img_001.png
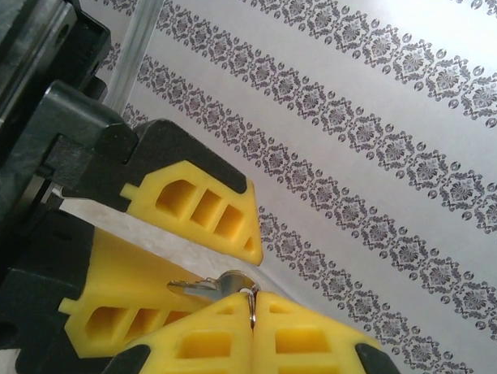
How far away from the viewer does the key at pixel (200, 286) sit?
4.4 inches
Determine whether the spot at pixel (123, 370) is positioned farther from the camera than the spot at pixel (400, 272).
no
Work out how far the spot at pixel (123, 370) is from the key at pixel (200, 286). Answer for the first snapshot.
2.3 inches
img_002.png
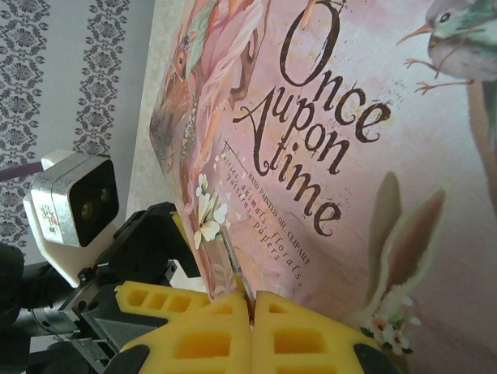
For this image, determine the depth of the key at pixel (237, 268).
4.8 inches
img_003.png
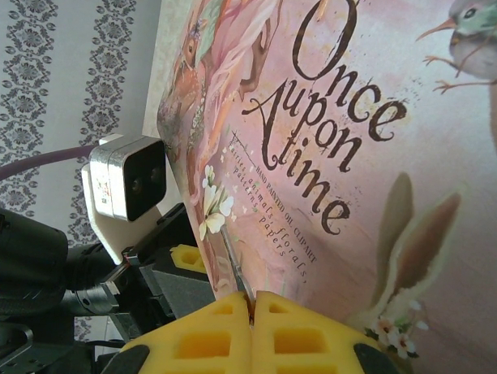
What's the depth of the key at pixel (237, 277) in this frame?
5.0 inches
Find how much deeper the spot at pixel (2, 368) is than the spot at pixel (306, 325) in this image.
6.3 inches
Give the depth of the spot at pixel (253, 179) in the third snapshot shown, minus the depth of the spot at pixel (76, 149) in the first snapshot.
2.0 inches
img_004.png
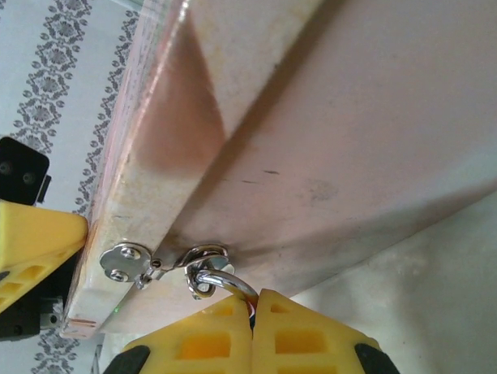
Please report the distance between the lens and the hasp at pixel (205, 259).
3.6 inches
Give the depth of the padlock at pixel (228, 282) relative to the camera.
3.4 inches
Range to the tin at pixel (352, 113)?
2.1 inches
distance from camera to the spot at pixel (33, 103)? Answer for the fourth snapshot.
23.8 inches
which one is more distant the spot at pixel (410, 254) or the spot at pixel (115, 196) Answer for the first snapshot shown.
the spot at pixel (410, 254)
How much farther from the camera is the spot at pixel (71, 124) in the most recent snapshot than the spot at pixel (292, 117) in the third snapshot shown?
20.6 inches
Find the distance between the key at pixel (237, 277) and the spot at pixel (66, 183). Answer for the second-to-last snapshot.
25.2 inches
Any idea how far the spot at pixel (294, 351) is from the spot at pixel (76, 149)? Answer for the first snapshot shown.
2.7 inches
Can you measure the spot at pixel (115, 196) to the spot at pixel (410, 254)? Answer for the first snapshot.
22.9 inches
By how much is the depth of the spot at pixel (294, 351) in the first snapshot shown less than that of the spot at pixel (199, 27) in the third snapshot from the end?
4.1 inches
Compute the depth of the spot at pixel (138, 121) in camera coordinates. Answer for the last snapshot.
1.9 inches
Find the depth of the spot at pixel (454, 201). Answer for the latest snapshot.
3.2 inches
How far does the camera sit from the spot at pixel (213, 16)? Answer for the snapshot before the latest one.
6.7 inches
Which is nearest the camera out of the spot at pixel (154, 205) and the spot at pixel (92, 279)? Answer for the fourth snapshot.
the spot at pixel (154, 205)
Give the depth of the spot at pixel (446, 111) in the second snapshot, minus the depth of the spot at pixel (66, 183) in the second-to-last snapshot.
-23.0 inches
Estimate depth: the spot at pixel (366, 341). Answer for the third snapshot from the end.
2.6 inches
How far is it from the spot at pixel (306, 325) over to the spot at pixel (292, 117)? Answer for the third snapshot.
2.6 inches
